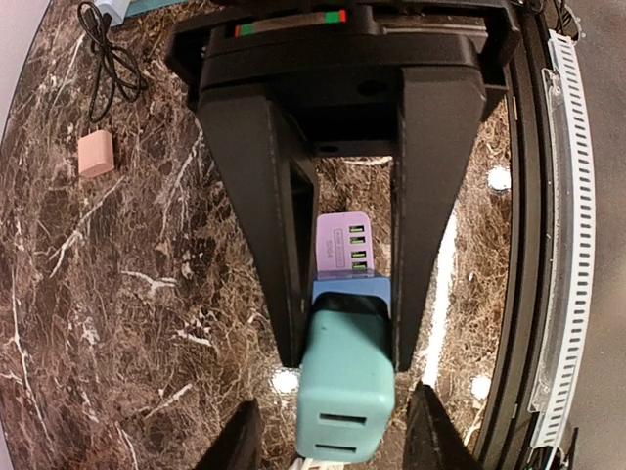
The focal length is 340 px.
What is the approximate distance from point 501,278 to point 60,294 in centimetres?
51.1

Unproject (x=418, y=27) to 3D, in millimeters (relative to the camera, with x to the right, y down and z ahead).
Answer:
(28, -52, 69)

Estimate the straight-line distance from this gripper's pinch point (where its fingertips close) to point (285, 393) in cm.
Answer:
24.6

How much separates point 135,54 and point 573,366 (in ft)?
2.17

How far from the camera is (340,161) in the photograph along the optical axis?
32.1cm

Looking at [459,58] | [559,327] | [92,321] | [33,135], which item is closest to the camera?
[459,58]

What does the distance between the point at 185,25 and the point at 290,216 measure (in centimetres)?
6.5

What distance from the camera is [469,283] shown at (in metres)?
0.30

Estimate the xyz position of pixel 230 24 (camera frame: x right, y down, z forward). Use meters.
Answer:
(-0.021, -0.059, 0.079)

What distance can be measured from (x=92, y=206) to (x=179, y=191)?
0.396 ft

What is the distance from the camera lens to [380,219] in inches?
12.40

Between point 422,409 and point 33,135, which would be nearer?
point 422,409

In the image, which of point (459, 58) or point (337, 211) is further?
point (337, 211)

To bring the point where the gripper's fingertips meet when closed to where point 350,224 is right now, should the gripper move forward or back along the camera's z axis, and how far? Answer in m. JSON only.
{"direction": "forward", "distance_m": 0.195}

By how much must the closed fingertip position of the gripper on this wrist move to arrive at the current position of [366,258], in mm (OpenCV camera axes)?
(50, -35, 193)

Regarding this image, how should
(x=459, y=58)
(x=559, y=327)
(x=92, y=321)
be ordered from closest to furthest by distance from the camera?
1. (x=459, y=58)
2. (x=559, y=327)
3. (x=92, y=321)

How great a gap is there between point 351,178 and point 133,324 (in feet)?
0.92

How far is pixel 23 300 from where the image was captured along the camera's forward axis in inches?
13.61

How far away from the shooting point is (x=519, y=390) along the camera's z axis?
29.3cm

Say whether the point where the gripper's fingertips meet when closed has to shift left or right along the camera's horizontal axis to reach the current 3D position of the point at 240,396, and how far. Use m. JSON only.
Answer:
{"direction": "left", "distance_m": 0.070}

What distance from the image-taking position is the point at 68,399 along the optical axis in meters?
0.33

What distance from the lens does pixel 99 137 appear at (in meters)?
0.32

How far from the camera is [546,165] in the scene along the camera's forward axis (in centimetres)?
30.2

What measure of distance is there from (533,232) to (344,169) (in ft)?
0.70

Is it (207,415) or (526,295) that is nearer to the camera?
(526,295)

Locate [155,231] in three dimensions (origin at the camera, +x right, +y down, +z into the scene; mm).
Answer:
(-159, -5, 333)

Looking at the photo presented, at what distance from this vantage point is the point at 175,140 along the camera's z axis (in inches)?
13.24
